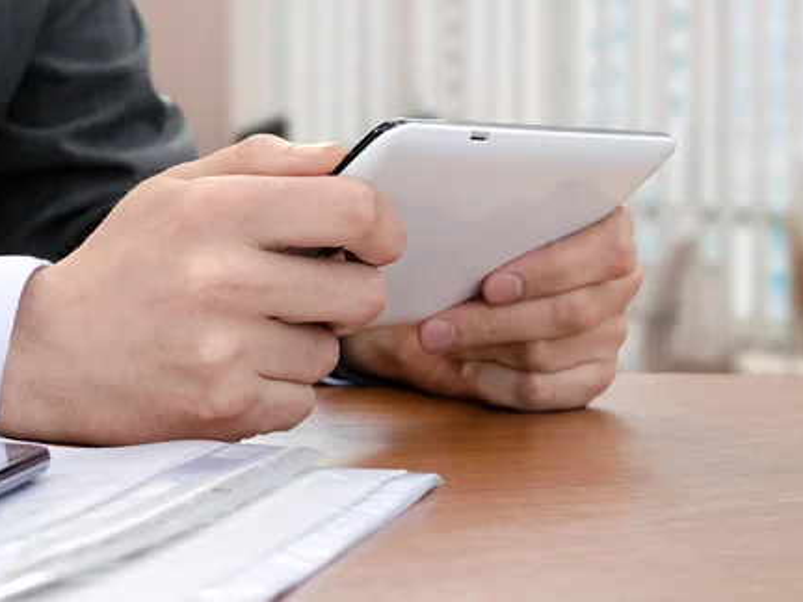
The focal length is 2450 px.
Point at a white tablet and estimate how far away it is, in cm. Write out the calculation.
Position in the image: (491, 197)
Edge pixels: (402, 220), (673, 142)
Apparent size = √((673 − 402)² + (220 − 142)²) = 282 px
True size ≈ 10.3 cm
Depth = focal length × true size ÷ apparent size = 2450 × 10.3 ÷ 282 = 89.5 cm
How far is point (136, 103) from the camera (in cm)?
127.8
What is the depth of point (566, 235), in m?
0.963
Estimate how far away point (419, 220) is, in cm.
88.9
